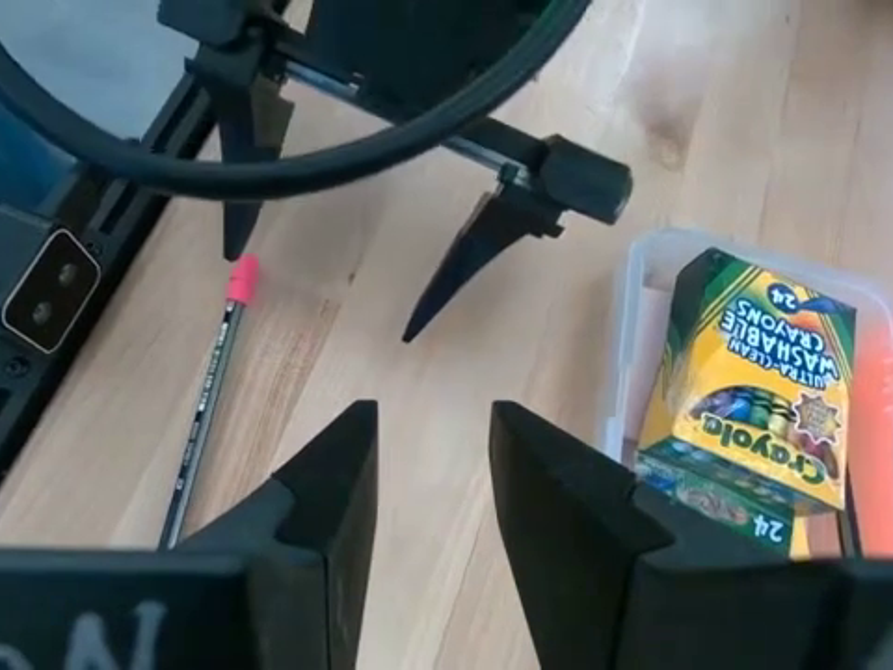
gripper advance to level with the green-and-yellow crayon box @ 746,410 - 0.122 metres.
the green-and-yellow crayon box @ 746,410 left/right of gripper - Right.
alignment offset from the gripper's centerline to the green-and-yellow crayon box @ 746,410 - Right: 0.141 metres, down: 0.058 metres.
